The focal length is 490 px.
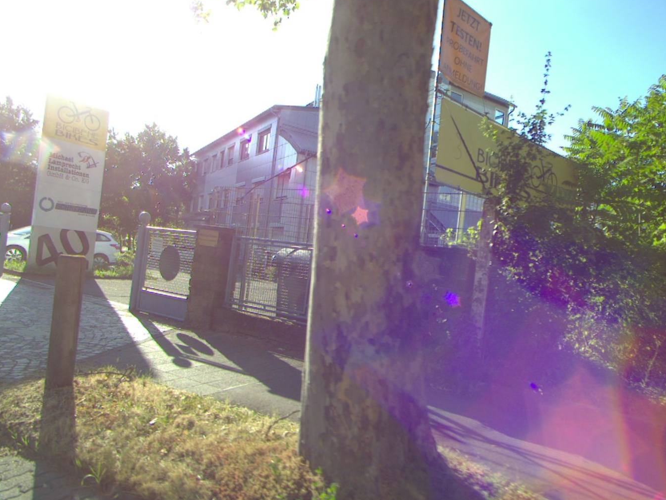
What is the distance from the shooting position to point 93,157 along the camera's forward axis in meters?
16.3

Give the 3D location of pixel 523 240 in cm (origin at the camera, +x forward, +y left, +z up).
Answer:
(504, -202, 10)

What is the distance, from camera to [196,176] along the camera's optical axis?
2082 inches

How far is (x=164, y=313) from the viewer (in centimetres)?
890

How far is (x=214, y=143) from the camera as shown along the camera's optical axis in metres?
45.9

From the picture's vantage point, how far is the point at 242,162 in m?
38.7

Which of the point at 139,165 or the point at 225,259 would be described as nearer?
the point at 225,259

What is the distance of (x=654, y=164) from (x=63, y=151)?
614 inches

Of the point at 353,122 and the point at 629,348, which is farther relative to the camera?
the point at 629,348

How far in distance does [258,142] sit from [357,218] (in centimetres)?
3491

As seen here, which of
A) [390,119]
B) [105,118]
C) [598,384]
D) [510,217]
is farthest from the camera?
[105,118]

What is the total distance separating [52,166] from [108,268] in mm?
3590

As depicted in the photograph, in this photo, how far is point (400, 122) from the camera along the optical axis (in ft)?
7.72

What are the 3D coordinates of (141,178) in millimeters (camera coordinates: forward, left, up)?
(48969, 17984, 6515)

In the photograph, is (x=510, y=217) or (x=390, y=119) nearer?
(x=390, y=119)

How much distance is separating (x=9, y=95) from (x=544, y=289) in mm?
52680

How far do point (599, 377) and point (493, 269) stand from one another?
9.19 ft

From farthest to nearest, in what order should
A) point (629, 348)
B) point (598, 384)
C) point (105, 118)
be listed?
point (105, 118) → point (629, 348) → point (598, 384)

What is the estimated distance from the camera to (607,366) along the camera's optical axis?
20.8 ft

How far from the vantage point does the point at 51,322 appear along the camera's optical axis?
24.1 feet

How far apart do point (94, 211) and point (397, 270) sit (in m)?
16.1

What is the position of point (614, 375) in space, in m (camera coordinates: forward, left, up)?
(6.87, -4.19, -1.79)

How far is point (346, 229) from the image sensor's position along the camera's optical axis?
2418mm
